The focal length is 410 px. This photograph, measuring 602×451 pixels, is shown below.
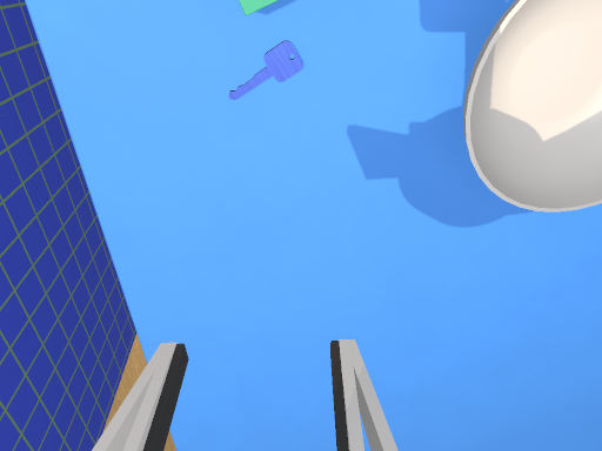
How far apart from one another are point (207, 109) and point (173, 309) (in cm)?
19.5

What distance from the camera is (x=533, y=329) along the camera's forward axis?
44.2 centimetres

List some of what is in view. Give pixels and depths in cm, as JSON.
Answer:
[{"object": "key", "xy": [273, 68], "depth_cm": 27.6}, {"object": "bowl", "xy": [540, 106], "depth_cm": 30.3}]

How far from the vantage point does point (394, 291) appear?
397 mm

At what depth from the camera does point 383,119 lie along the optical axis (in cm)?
30.4

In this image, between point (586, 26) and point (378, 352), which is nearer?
point (586, 26)

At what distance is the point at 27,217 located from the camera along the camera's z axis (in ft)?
1.669

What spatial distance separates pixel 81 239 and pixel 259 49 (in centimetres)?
50.5

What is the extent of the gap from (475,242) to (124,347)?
26.71 inches

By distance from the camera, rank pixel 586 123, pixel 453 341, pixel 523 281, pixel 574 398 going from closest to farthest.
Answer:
pixel 586 123 < pixel 523 281 < pixel 453 341 < pixel 574 398

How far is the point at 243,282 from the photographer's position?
37.7 cm

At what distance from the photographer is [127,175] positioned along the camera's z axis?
1.027 ft

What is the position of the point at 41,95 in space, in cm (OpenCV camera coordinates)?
(-34.8, -17.4, 55.6)

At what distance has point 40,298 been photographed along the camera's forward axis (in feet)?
1.725

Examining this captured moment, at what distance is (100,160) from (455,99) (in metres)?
0.263

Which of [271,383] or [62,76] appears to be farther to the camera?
[271,383]

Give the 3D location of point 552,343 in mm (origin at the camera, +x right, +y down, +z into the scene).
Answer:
(277, 130, 457)

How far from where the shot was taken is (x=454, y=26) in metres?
0.273
